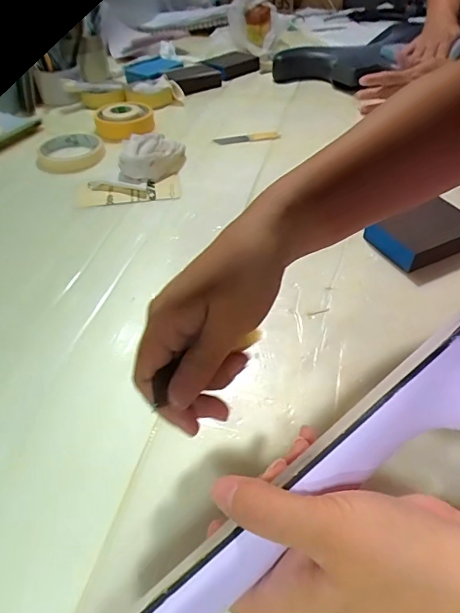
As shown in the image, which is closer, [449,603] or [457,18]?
[449,603]

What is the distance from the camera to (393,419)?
0.723ft

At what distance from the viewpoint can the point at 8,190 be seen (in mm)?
554

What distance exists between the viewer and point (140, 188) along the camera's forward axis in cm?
53.2

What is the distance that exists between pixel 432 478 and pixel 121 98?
2.395 ft

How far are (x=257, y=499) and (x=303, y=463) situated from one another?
31 millimetres

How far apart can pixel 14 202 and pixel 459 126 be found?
0.499 meters

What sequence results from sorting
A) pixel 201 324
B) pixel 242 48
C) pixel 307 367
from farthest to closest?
1. pixel 242 48
2. pixel 307 367
3. pixel 201 324

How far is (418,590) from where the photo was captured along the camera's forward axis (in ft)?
0.538

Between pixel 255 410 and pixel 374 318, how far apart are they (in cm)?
14.6

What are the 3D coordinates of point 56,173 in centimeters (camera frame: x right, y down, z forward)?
(-23.8, -18.2, 59.3)

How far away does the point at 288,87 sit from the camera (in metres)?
0.777

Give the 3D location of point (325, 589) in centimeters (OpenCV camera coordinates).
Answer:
(3.8, 11.4, 17.4)

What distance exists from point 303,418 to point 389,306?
0.148 metres

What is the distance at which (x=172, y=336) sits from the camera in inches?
8.96

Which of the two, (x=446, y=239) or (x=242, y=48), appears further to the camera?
(x=242, y=48)

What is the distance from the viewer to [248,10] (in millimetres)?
813

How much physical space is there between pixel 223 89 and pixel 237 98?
3.9 cm

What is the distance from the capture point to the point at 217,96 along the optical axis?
76.0 cm

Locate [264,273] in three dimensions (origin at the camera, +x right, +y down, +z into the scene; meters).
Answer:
(0.018, -0.018, 0.234)

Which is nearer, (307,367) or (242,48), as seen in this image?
(307,367)

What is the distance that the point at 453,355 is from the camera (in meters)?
0.232

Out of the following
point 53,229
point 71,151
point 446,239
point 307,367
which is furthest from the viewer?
point 71,151
